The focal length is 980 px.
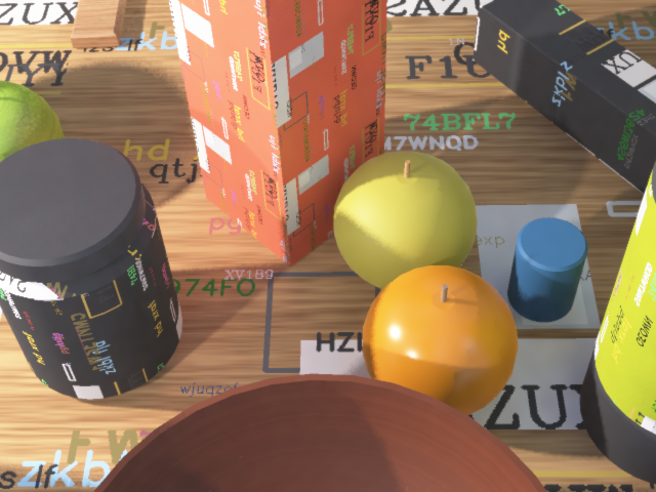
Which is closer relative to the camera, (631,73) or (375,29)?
(375,29)

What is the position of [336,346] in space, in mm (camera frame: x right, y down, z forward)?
(4, 50, 487)

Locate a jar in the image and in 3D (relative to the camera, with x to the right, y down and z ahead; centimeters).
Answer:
(78,265), at (-10.1, 0.8, 39.5)

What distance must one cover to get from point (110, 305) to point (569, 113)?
291 mm

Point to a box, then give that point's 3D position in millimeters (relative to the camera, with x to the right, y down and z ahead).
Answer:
(578,81), at (138, -91, 543)

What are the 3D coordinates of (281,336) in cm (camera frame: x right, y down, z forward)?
(-2.3, 4.6, 49.2)

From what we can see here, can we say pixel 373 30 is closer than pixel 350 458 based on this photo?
No

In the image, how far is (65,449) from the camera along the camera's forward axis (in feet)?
1.496

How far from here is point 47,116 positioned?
0.525m

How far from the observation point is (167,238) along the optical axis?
1.755 ft

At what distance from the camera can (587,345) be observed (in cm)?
48.4

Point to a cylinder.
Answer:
(546, 269)

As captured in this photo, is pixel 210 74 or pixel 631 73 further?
pixel 631 73

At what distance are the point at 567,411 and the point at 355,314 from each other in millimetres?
114

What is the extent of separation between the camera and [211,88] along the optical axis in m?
0.467

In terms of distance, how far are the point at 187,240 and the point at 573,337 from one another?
0.686ft

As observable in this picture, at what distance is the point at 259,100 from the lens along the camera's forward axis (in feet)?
1.436

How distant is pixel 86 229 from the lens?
0.400 m

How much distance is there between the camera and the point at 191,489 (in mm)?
401

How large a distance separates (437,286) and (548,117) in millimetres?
197
